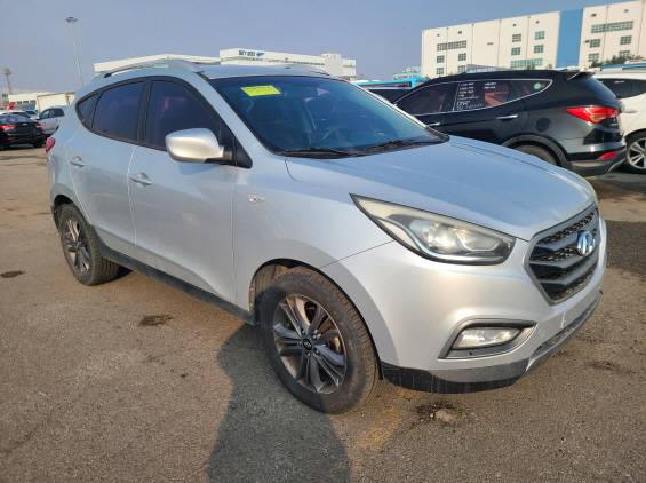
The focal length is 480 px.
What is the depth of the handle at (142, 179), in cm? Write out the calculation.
Edge pixels: (130, 176), (152, 184)
True span ≈ 13.7 cm
Span in pixels = √((152 − 130)² + (184 − 176)²) = 23 px
Depth = focal length × true span / span in pixels = 480 × 13.7 / 23 = 285.9 cm
